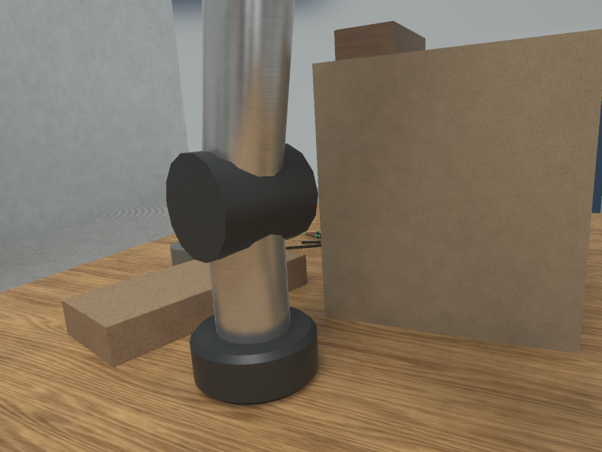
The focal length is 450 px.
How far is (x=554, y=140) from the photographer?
305mm

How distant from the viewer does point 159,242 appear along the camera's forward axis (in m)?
0.722

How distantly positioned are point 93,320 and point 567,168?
1.192ft

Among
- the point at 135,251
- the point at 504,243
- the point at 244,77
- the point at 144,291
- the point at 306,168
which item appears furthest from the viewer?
the point at 135,251

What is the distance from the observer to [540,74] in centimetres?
30.0

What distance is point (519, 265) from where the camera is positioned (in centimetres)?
33.2

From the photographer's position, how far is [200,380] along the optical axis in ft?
0.989

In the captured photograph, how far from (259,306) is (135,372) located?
121 millimetres

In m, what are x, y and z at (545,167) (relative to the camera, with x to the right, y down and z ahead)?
(0.168, -0.040, 0.311)

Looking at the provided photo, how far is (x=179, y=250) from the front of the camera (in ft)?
1.791

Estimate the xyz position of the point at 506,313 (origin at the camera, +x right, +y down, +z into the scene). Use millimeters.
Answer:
(155, 66, 344)

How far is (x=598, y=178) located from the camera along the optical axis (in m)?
2.414

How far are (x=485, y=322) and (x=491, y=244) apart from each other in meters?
0.063

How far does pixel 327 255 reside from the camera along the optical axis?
40.1cm

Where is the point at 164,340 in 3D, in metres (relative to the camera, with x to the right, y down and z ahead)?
(-0.114, 0.095, 0.378)

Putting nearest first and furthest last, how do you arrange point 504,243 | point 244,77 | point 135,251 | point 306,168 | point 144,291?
1. point 244,77
2. point 306,168
3. point 504,243
4. point 144,291
5. point 135,251

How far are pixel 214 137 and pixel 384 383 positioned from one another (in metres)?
0.196

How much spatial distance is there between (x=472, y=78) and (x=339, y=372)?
0.745 ft

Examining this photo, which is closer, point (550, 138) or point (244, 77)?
point (244, 77)

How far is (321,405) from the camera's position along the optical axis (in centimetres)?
28.7

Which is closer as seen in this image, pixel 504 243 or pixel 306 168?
pixel 306 168

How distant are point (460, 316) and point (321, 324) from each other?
0.116 m
